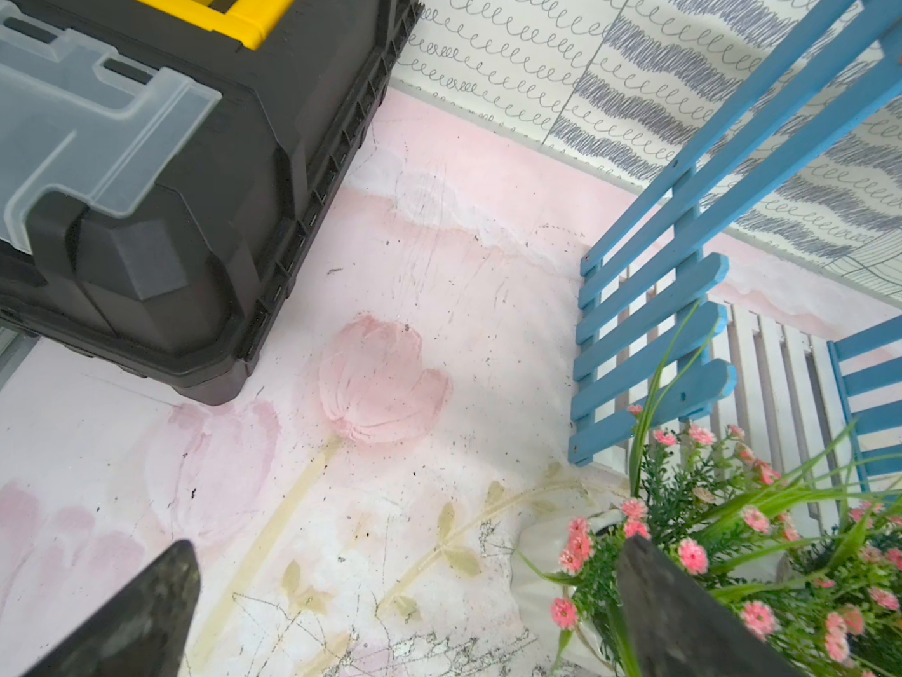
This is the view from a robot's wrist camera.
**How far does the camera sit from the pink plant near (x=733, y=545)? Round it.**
Approx. 20 cm.

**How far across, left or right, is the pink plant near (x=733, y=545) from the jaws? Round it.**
Right by 16 cm.

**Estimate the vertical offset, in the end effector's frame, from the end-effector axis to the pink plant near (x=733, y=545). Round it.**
Down by 9 cm.

